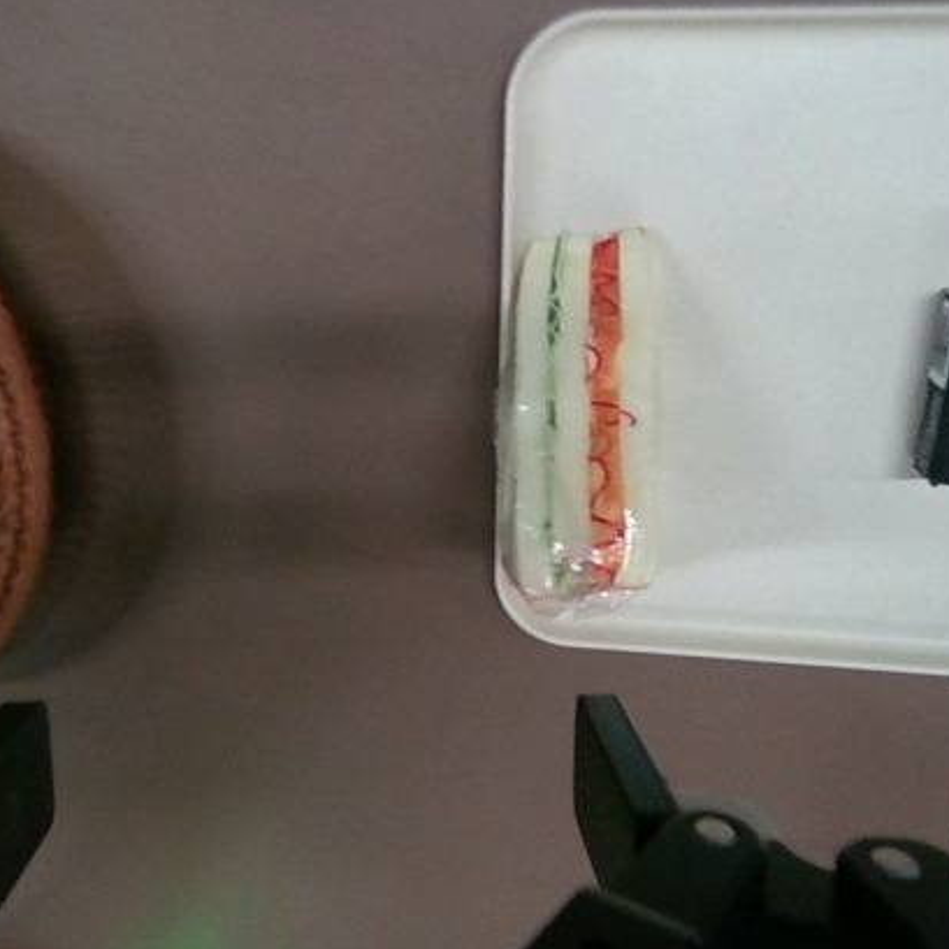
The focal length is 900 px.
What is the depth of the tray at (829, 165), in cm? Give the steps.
Actual size: about 26.9 cm
Edges: (831, 10), (831, 664)
Size in the image = 664 - 10 = 654 px
Distance from the camera = focal length * actual size / size in the image = 900 * 26.9 / 654 = 37.0 cm
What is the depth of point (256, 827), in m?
0.479
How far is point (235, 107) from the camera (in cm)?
37.0
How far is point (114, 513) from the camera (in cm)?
43.5
